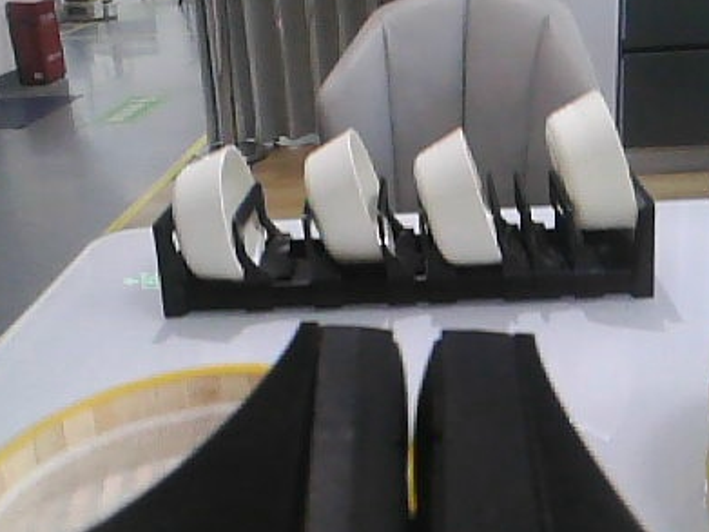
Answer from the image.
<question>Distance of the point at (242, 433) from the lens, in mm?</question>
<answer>92 mm</answer>
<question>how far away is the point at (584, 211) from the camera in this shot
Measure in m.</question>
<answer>0.714 m</answer>
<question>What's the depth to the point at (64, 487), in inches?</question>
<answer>19.3 in</answer>
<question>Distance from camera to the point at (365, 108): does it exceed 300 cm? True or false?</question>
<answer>false</answer>
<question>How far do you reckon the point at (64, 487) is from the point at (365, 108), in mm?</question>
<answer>1120 mm</answer>
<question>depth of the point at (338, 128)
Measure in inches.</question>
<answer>59.3 in</answer>
